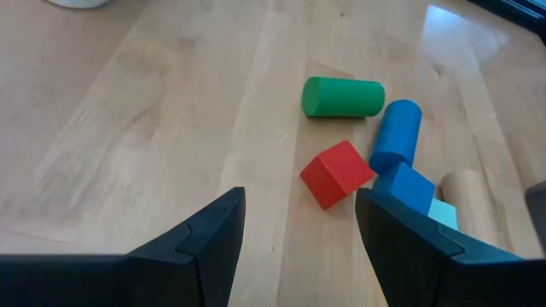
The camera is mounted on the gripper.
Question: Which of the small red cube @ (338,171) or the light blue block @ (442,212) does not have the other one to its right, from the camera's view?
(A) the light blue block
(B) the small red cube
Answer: (A) the light blue block

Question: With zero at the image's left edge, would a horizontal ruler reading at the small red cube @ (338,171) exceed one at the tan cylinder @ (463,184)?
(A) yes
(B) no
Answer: (B) no

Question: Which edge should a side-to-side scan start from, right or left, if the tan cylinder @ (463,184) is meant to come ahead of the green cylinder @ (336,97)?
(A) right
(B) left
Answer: (A) right

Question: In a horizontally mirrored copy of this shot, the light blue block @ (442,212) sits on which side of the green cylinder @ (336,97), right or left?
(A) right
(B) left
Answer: (B) left

